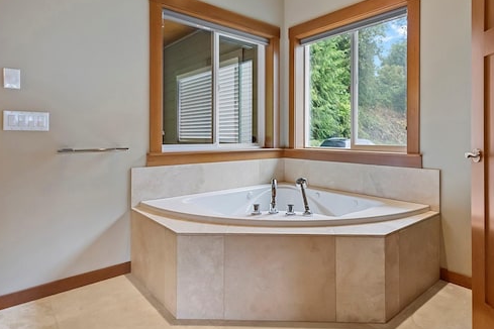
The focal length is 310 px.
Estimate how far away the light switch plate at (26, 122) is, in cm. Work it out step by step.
Edge pixels: (2, 120), (49, 121)
Actual span ~ 27.0 cm
Span in the image = sqrt((49 - 2)**2 + (121 - 120)**2) = 47 px
Depth = focal length * actual span / span in the image = 310 * 27.0 / 47 = 178.1 cm
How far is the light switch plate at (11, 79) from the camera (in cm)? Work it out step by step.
Edge pixels: (11, 68), (11, 89)
Actual span ~ 12.0 cm
Span in the image = 89 - 68 = 21 px
Depth = focal length * actual span / span in the image = 310 * 12.0 / 21 = 177.1 cm
